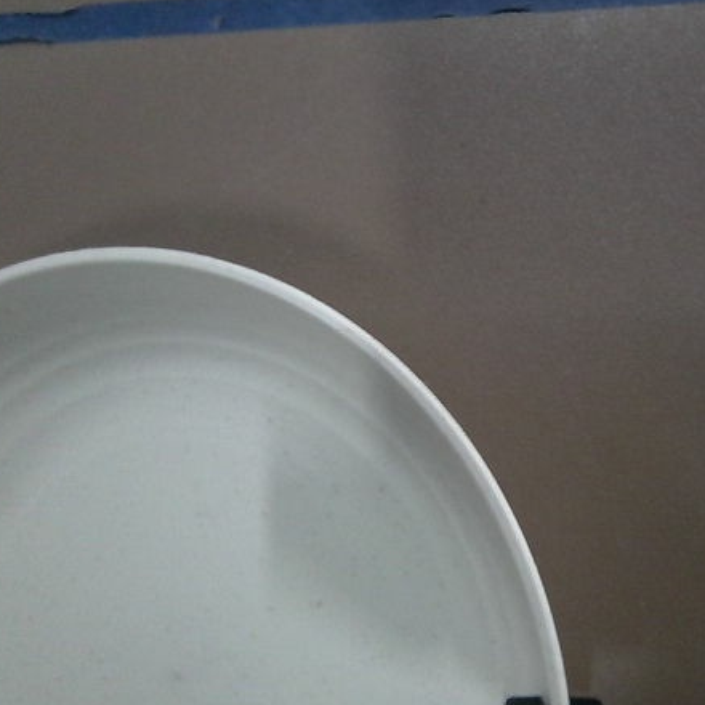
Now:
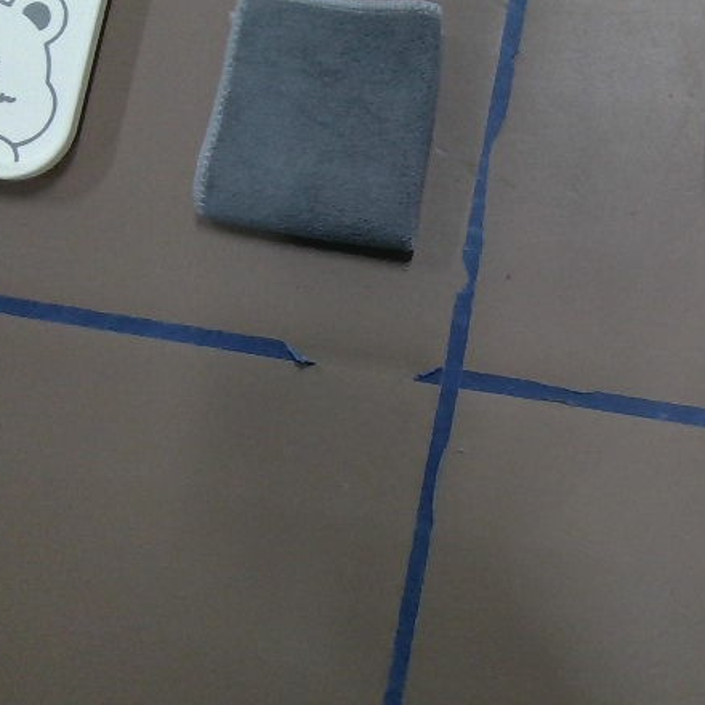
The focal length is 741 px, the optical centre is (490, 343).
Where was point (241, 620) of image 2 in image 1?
out of view
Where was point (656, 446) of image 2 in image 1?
[208, 84]
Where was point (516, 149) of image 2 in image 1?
out of view
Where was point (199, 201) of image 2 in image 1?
out of view
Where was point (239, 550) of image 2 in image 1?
out of view
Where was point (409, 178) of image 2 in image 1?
out of view
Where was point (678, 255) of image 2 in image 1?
out of view
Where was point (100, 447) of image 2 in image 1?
out of view
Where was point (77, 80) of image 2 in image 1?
out of view
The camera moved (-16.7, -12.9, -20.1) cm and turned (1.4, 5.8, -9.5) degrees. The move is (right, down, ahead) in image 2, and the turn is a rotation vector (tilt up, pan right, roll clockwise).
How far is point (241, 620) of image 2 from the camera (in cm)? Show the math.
Same point in image 1: out of view, so can't triangulate
Depth: about 38.5 cm
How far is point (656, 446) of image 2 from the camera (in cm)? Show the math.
Same point in image 1: (208, 84)
Lens distortion: small
Corrected for the turn = (208, 84) rotated by (-1.4, -5.8, 9.5) degrees = (170, 43)
Shift in x = 170 - 656 = -486 px
Pixels from centre = 170 - 490 = -320 px
Depth = (focal length * move right - pixels from centre * move ahead) / shift = (741 * (-16.7) - (-320) * (-20.1)) / (-486) = (-12374.7 - 6432) / (-486) = -18806.7 / (-486) = 38.7 cm
